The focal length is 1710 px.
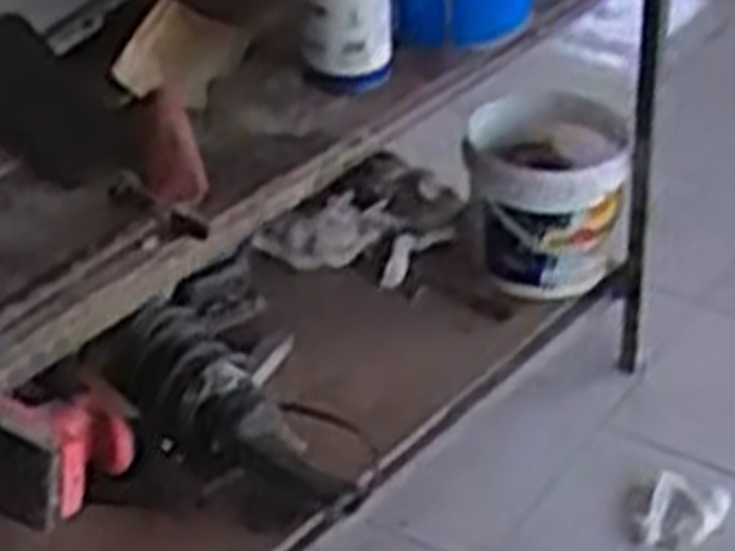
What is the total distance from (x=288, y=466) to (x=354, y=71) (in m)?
0.446

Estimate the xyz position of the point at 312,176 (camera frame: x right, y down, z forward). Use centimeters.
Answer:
(-4.8, -8.7, 151.2)

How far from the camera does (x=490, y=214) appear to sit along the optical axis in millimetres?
2158

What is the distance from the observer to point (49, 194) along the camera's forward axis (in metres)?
1.451

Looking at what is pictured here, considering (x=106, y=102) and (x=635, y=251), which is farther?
(x=635, y=251)

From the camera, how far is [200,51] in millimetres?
1592

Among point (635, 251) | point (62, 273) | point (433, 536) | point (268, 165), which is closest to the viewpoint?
point (62, 273)

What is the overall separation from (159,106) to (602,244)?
0.762 metres

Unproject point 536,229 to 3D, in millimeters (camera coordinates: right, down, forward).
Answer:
(207, -57, 2113)

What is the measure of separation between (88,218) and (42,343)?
0.152m

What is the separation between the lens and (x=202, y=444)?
182.4 centimetres

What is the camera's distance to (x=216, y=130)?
1507 mm

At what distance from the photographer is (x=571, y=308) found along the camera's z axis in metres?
2.150

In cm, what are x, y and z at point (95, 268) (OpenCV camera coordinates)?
(-21.4, -0.5, 134.3)

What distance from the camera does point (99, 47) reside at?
1.600 meters

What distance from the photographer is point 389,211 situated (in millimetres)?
2314

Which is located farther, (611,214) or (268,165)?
(611,214)

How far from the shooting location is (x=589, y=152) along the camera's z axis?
6.933 feet

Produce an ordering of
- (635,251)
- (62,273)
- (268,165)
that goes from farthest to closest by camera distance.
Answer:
1. (635,251)
2. (268,165)
3. (62,273)

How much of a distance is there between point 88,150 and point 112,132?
0.036m

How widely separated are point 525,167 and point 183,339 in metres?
0.492

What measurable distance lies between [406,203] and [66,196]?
0.921 meters

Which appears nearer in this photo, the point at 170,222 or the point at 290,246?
the point at 170,222
